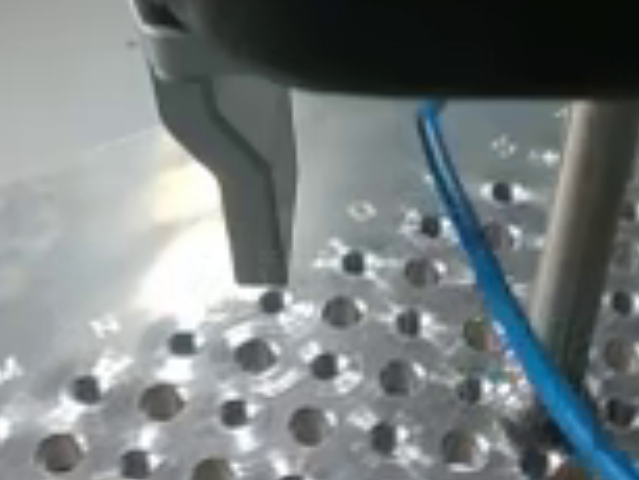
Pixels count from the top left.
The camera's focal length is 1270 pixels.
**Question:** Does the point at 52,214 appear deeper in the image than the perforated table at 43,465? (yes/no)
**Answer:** Yes

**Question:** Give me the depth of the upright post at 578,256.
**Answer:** Around 20.5 centimetres

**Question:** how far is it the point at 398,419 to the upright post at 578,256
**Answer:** Around 5.2 centimetres

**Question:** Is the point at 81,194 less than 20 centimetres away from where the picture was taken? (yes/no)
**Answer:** No

